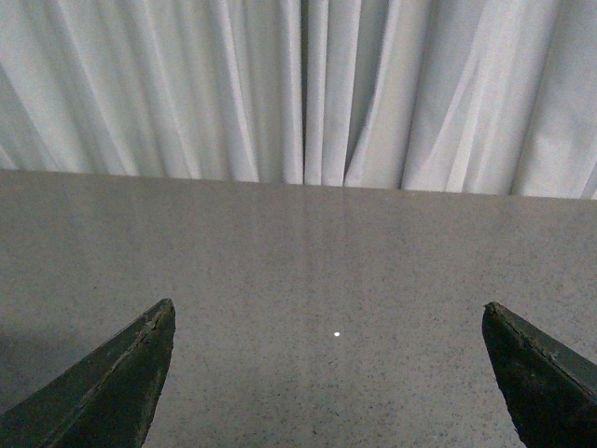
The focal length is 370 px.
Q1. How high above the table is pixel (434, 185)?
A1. 1.8 cm

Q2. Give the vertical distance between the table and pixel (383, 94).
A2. 17.1 cm

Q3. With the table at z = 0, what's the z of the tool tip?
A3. 22.8 cm

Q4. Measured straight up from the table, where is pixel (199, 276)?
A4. 0.0 cm

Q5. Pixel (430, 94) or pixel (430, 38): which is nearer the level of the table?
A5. pixel (430, 94)

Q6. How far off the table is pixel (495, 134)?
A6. 10.9 cm

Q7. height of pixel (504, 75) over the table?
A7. 19.9 cm

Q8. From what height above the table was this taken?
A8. 30.0 cm

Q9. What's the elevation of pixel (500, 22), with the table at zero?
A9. 27.0 cm

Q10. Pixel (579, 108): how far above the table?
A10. 15.9 cm

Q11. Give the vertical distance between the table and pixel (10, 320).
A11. 0.0 cm

